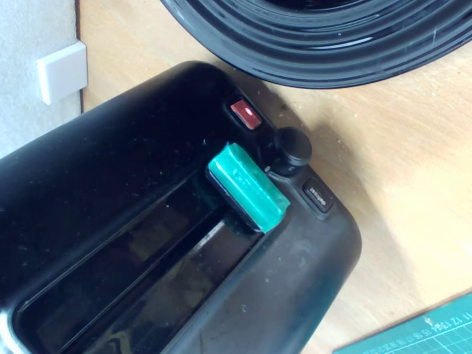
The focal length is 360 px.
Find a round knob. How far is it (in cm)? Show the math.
Location: (289, 149)
Opposite edges: (275, 172), (301, 131)
Apparent size = sqrt((301 - 275)**2 + (172 - 131)**2) = 49 px
Actual size ~ 3.9 cm
Depth = focal length * actual size / apparent size = 360 * 3.9 / 49 = 28.7 cm
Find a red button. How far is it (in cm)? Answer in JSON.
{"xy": [241, 108], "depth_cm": 29.0}
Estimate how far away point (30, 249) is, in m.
0.18
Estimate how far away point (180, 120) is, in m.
0.26
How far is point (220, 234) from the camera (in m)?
0.23
